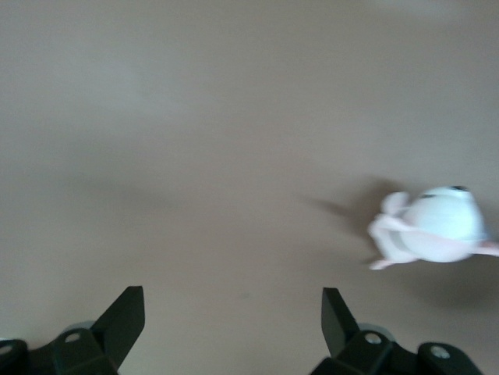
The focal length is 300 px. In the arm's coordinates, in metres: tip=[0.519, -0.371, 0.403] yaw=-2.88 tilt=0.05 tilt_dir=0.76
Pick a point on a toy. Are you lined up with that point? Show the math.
Toy: at (440, 228)
Where the gripper would land: (255, 200)
Gap right in the image ≈ 0.248 m
Gap up in the image ≈ -0.017 m
Image right, in the arm's axes = (cos(yaw), sin(yaw)) = (cos(-2.88), sin(-2.88)) = (-0.966, -0.259)
Image up, in the arm's axes = (-sin(yaw), cos(yaw)) = (0.259, -0.966)
Move = gap right · image right + gap up · image up = 0.248 · (-0.966, -0.259) + (-0.017) · (0.259, -0.966) = (-0.244, -0.048) m
Target = tip + move = (0.519, -0.371) + (-0.244, -0.048) = (0.275, -0.419) m
Length of the move = √((-0.244)² + (-0.048)²) = 0.249 m
Lined up (within 0.02 m)? 0.249 ≥ 0.02, so no
